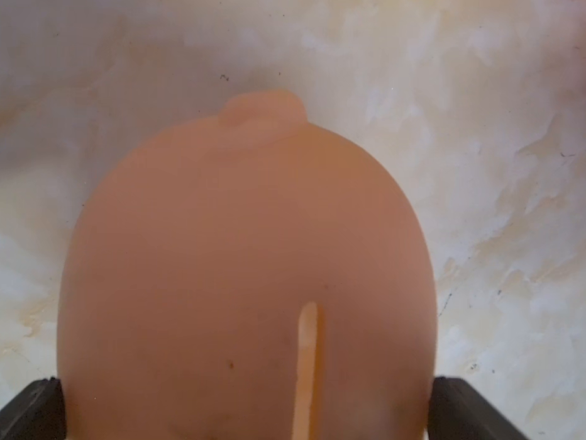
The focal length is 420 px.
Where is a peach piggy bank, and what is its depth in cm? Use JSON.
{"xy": [248, 284], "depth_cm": 8.0}
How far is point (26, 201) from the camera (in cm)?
16.0
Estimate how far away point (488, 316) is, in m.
0.207
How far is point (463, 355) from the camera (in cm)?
20.7
